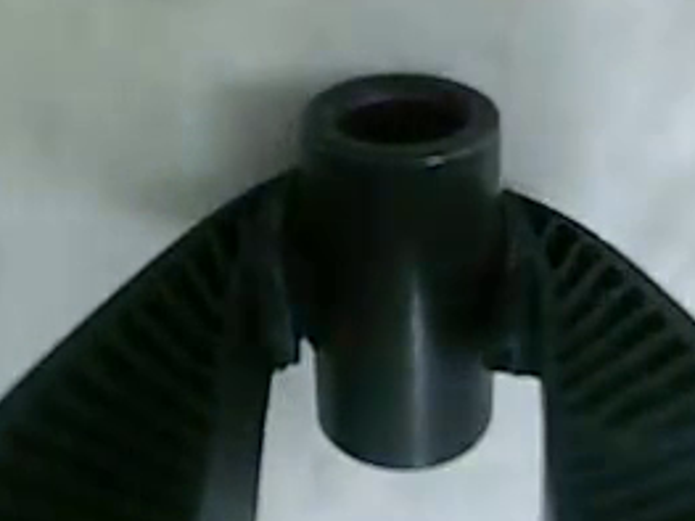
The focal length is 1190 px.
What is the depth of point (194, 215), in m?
0.14
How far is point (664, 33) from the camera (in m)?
0.13
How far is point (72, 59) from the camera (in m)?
0.13
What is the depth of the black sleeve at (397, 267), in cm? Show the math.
True size: about 4.3 cm
Edge pixels: (397, 75), (397, 469)
Size in pixels = 469 - 75 = 394 px
Depth = focal length * true size / size in pixels = 1190 * 4.3 / 394 = 13.0 cm
